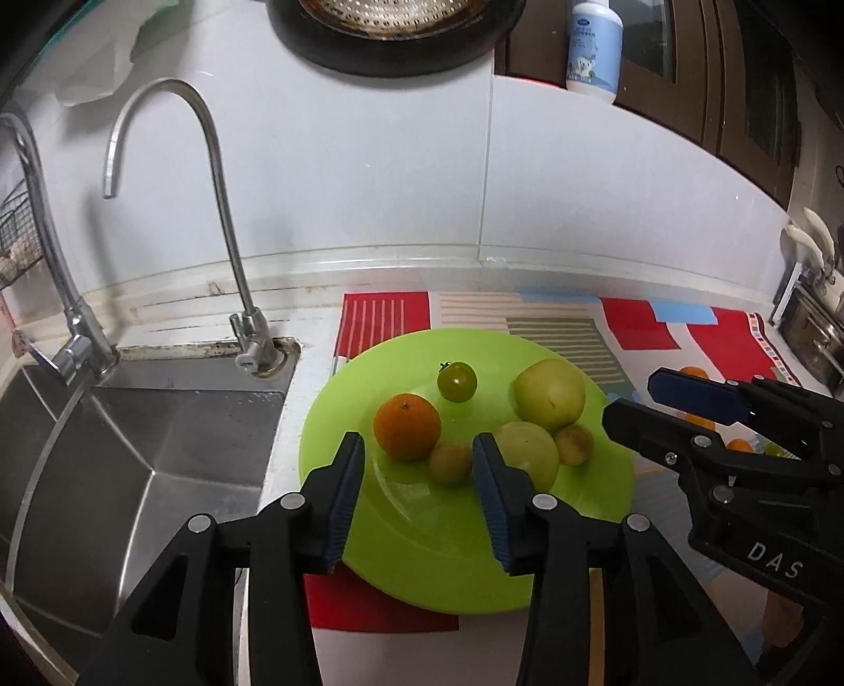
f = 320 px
Looking at the picture, what's the actual width of the small green tomato?
[A] 2.9 cm
[B] 1.6 cm
[C] 5.0 cm
[D] 0.9 cm
Answer: A
Can you tell how far the small green tomato is from the camera?
[A] 22.3 cm
[B] 10.6 cm
[C] 5.1 cm
Answer: A
How far is the lime green plate from me, looking through this camera?
[A] 14.7 cm
[B] 8.8 cm
Answer: A
